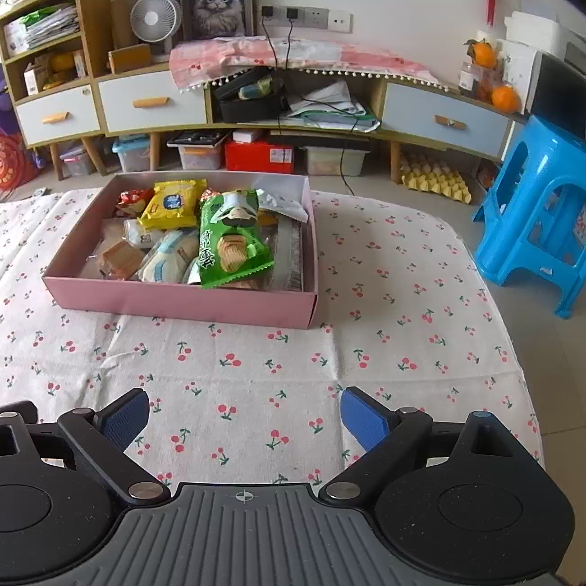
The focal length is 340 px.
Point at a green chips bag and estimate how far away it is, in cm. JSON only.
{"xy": [233, 253], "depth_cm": 24.8}
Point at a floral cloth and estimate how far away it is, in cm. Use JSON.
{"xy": [408, 326], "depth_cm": 29.3}
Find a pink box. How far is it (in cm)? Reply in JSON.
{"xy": [178, 302], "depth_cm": 28.2}
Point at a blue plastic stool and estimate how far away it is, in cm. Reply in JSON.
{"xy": [519, 202], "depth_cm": 61.2}
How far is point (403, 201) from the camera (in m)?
1.000
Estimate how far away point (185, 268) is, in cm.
32.6
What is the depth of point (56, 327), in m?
0.296
